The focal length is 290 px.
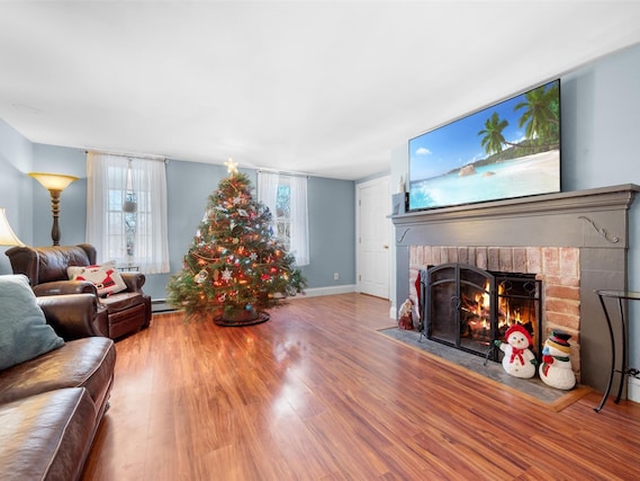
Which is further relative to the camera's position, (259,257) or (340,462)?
(259,257)

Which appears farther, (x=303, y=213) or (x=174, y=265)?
(x=303, y=213)

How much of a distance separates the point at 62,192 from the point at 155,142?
4.44ft

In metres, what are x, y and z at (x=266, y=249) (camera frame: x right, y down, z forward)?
(-0.69, 0.12, 3.65)

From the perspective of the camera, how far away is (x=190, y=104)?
8.39 ft

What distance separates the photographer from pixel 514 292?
94.3 inches

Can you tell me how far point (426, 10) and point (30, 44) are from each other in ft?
7.88

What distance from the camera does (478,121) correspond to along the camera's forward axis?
2.52 m

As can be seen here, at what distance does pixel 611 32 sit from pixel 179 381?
3.56 m

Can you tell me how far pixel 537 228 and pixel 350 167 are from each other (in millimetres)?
3007

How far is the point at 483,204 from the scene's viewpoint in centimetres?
250

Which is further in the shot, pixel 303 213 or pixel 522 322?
pixel 303 213

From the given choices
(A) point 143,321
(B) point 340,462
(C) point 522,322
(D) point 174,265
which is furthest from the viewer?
(D) point 174,265

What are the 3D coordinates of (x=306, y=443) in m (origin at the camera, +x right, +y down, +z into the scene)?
(-0.07, 1.00, 1.41)

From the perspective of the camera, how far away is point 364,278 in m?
5.53

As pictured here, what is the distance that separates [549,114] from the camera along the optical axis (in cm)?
208

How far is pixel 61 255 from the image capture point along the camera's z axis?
2976mm

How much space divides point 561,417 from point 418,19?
2.38m

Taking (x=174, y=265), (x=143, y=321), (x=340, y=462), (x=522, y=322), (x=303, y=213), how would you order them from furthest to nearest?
(x=303, y=213), (x=174, y=265), (x=143, y=321), (x=522, y=322), (x=340, y=462)

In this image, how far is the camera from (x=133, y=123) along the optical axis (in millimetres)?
2937

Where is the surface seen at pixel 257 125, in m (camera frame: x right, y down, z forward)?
(-0.67, -1.22, 3.04)

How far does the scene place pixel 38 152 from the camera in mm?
3507

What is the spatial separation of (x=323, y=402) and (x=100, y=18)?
2562 millimetres
